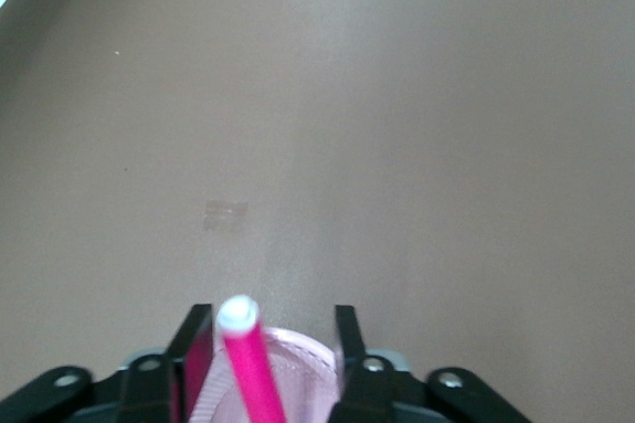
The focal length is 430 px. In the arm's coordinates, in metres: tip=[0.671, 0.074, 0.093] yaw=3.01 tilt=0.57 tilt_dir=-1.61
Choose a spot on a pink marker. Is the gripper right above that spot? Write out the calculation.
Pink marker: at (252, 366)
Spot straight below the gripper: (275, 330)
Gap right in the picture ≈ -0.008 m
Gap up in the picture ≈ -0.013 m
Picture right, in the arm's axes = (cos(yaw), sin(yaw)) = (cos(3.01), sin(3.01)) = (-0.991, 0.131)
Picture up, in the arm's axes = (-sin(yaw), cos(yaw)) = (-0.131, -0.991)
Move = gap right × picture right + gap up × picture up = -0.008 × (-0.991, 0.131) + (-0.013) × (-0.131, -0.991) = (0.010, 0.012) m
Goal = tip + move = (0.671, 0.074) + (0.010, 0.012) = (0.681, 0.086) m
Distance to move = √(0.010² + 0.012²) = 0.016 m
Lined up (within 0.02 m)? 0.016 < 0.02, so yes
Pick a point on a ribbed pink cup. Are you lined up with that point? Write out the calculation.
Ribbed pink cup: at (303, 377)
Spot straight below the gripper: (275, 330)
Gap right in the picture ≈ 0.008 m
Gap up in the picture ≈ -0.016 m
Picture right, in the arm's axes = (cos(yaw), sin(yaw)) = (cos(3.01), sin(3.01)) = (-0.991, 0.131)
Picture up, in the arm's axes = (-sin(yaw), cos(yaw)) = (-0.131, -0.991)
Move = gap right × picture right + gap up × picture up = 0.008 × (-0.991, 0.131) + (-0.016) × (-0.131, -0.991) = (-0.006, 0.017) m
Goal = tip + move = (0.671, 0.074) + (-0.006, 0.017) = (0.665, 0.091) m
Distance to move = √((-0.006)² + 0.017²) = 0.018 m
Lined up (within 0.02 m)? 0.018 < 0.02, so yes
